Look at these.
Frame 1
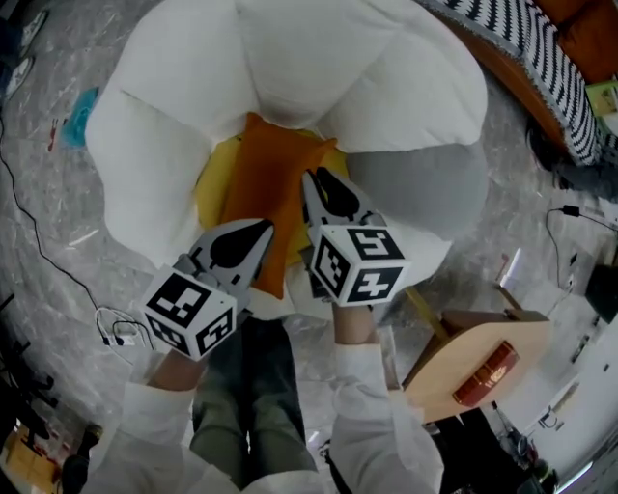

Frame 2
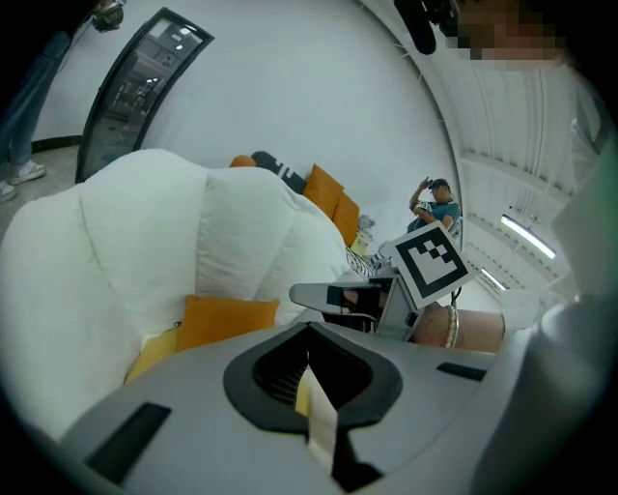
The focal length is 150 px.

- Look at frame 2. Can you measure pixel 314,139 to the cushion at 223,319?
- 1487 mm.
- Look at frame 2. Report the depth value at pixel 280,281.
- 354 mm.
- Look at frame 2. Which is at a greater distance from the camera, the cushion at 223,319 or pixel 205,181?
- Pixel 205,181.
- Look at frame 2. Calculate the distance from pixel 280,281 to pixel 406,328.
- 301 mm.
